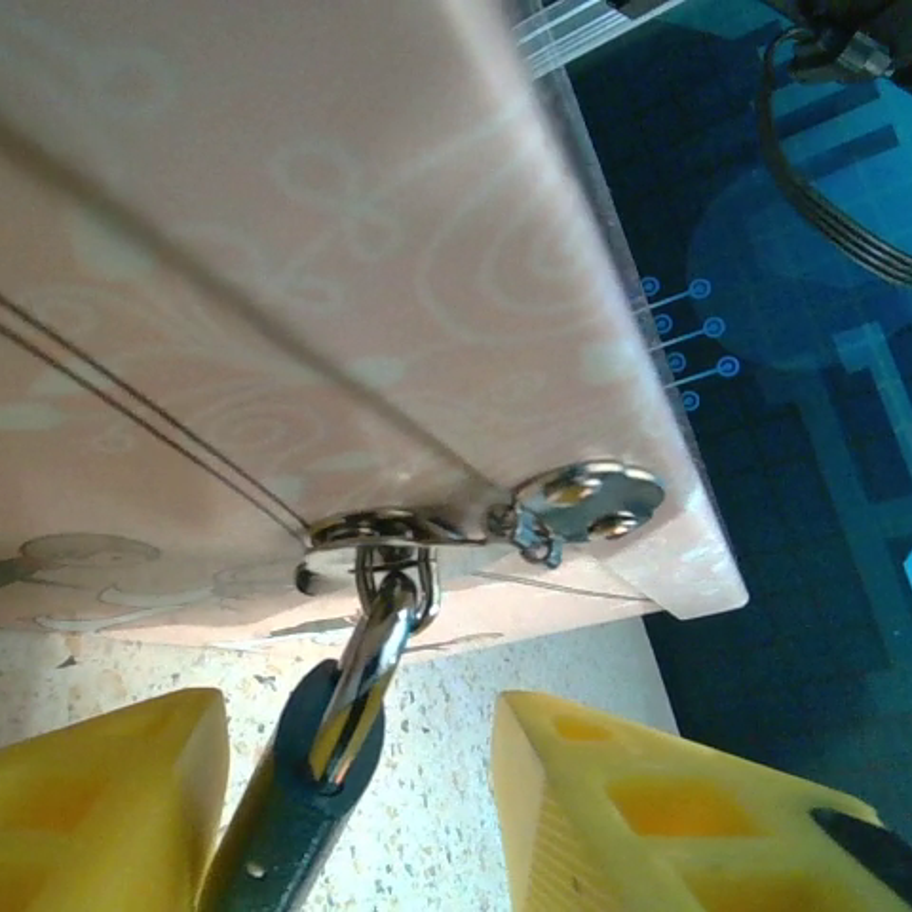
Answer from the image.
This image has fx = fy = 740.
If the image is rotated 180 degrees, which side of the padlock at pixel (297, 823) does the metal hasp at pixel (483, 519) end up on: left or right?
left
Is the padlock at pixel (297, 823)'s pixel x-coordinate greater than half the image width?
no
